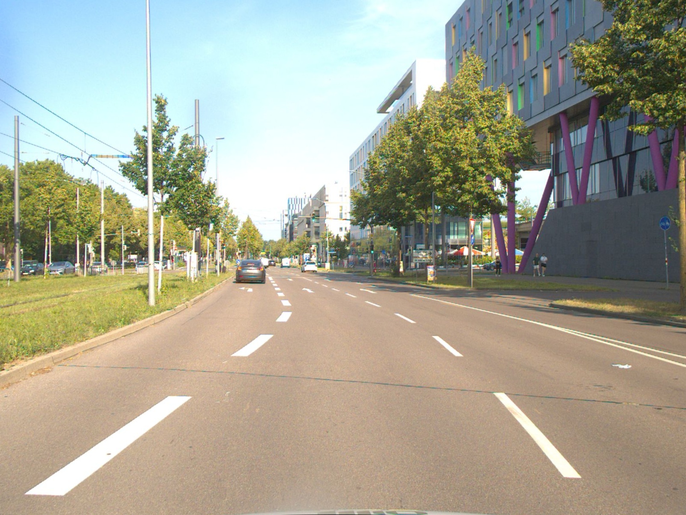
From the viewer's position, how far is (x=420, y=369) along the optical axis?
907cm

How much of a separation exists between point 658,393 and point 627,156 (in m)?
42.5

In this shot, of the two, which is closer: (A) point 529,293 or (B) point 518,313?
(B) point 518,313

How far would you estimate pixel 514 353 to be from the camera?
1091 centimetres

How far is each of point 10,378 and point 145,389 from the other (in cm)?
162

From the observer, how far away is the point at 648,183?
43.7 metres

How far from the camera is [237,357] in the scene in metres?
9.79

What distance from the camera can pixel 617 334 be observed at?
13960 millimetres

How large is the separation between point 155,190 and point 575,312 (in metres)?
13.9

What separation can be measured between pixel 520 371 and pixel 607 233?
128 feet

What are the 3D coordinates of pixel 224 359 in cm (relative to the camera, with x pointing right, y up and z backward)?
(-164, -135, -961)

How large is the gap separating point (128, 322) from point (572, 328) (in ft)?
30.6

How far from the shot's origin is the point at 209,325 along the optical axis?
567 inches

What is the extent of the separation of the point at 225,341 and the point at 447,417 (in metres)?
6.17

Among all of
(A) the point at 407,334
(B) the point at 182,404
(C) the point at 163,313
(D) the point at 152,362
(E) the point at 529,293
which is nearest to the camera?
(B) the point at 182,404

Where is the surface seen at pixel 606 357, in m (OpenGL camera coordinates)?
(3.84, -1.39, -10.13)

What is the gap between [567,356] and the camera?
10558 millimetres

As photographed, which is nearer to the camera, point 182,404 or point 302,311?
point 182,404

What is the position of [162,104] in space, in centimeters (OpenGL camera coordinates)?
(-615, 497, -2346)

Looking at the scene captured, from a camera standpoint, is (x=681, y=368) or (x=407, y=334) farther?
(x=407, y=334)

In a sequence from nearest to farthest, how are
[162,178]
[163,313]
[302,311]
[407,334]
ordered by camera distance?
1. [407,334]
2. [163,313]
3. [302,311]
4. [162,178]

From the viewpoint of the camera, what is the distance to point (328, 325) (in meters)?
14.8

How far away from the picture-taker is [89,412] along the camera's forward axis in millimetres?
6496
